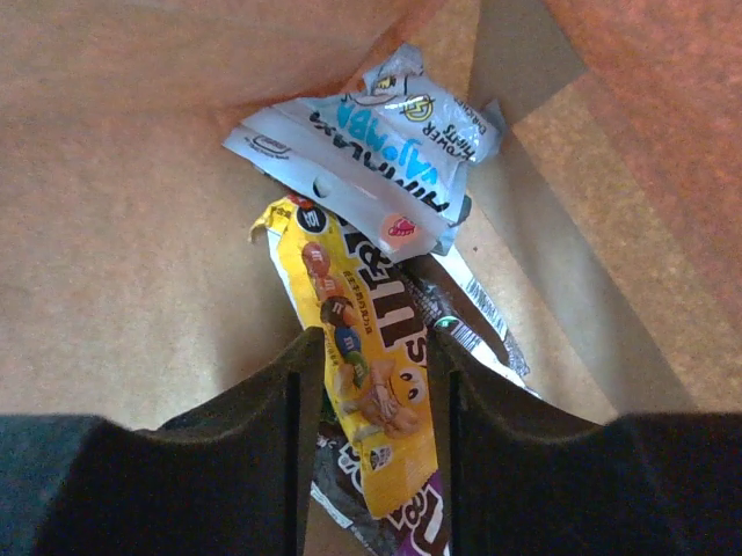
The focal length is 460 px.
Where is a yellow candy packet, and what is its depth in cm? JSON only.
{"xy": [346, 290], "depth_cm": 16.4}
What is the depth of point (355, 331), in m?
0.162
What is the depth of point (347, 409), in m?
0.155
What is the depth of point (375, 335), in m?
0.166
